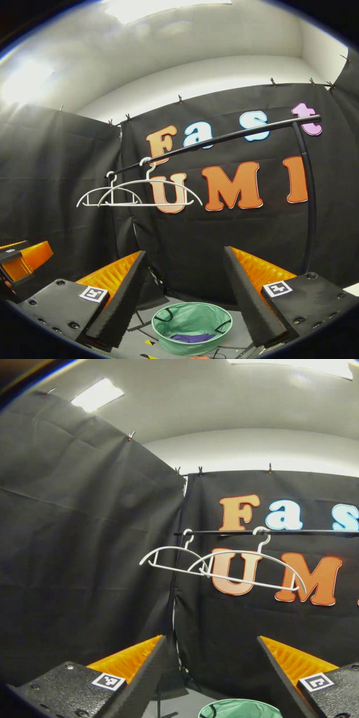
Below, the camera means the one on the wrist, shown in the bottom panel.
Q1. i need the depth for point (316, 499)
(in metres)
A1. 0.84

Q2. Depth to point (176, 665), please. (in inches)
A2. 36

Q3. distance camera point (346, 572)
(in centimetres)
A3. 67

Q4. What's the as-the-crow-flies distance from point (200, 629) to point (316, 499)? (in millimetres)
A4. 1157

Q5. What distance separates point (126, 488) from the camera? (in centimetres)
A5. 99

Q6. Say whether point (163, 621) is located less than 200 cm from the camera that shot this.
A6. yes

